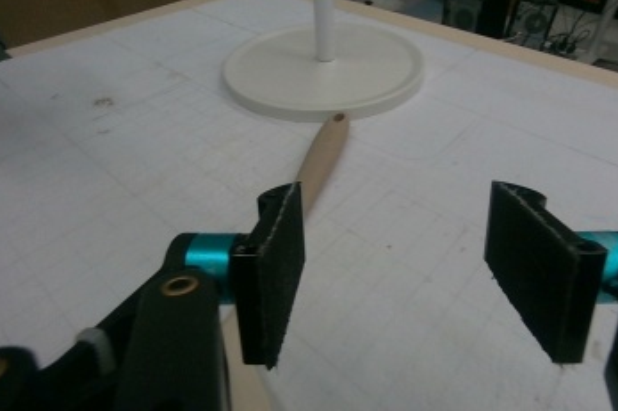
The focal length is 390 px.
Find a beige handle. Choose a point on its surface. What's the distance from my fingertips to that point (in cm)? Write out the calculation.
Where the fingertips would meet: at (386, 219), depth ≈ 11.2 cm
Beige handle: at (328, 143), depth ≈ 29.3 cm
Ahead = object depth − fingertip depth = 29.3 − 11.2 = 18.1 cm
Right of the fingertips ≈ -2.9 cm
Down from the fingertips ≈ -4.7 cm
Distance = √(ahead² + right² + down²) = √(18.1² + (-2.9)² + (-4.7)²) = 18.9 cm
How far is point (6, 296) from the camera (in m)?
0.21
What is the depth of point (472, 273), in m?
0.22
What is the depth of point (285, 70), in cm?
38.8
